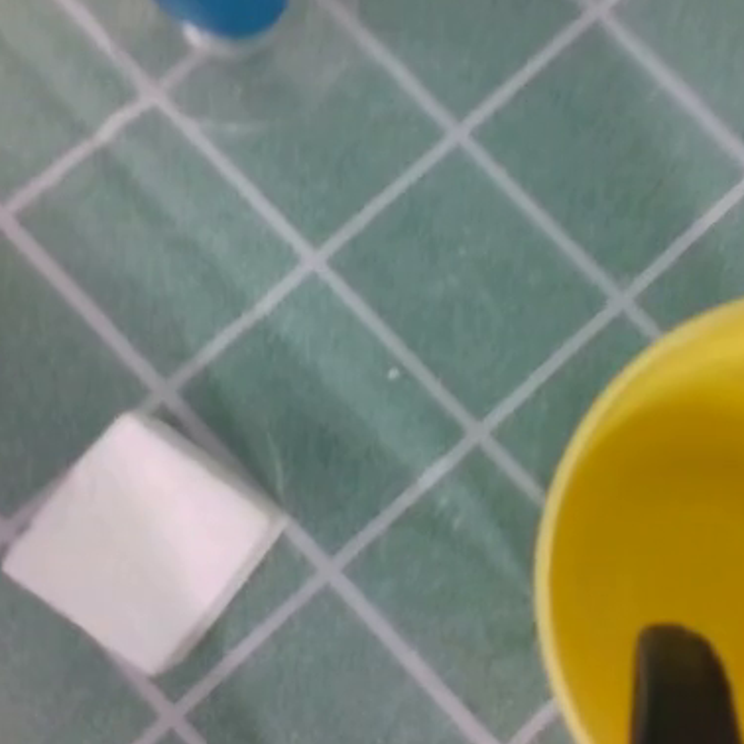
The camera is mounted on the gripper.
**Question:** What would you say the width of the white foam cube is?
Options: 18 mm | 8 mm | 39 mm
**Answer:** 39 mm

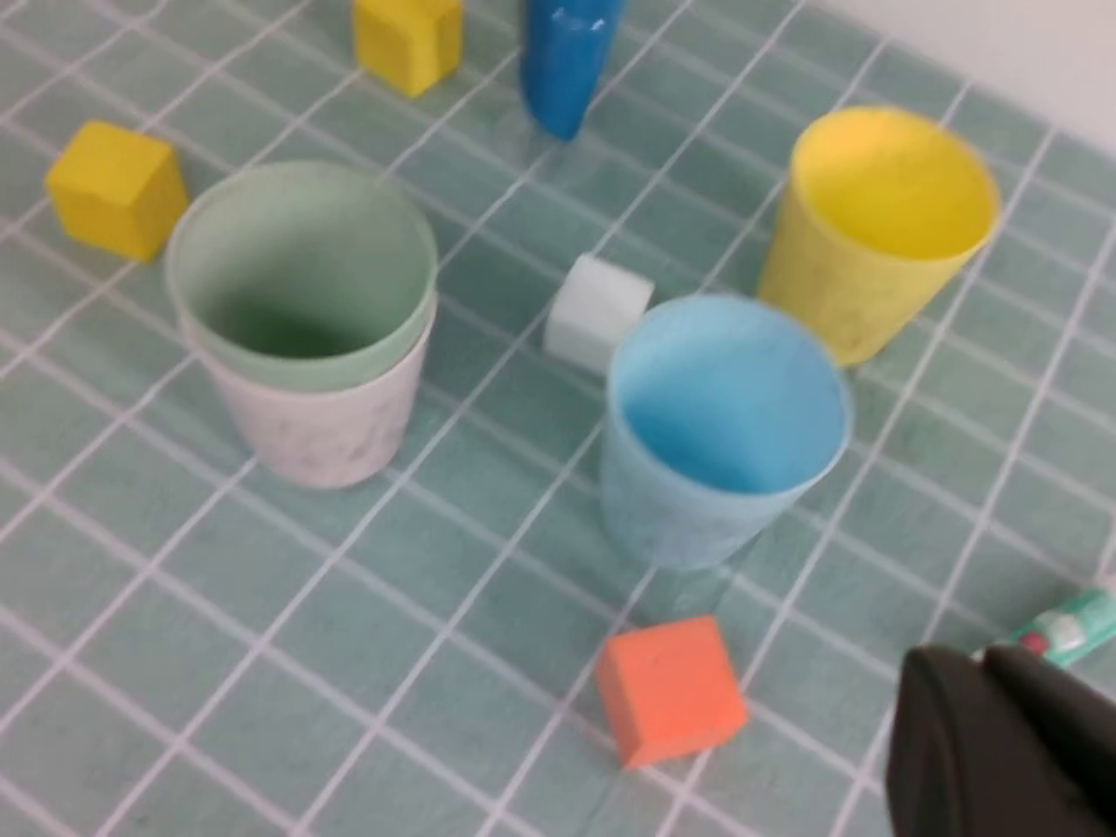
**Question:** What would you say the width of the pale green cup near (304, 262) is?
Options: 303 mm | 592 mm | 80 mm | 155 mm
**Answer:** 80 mm

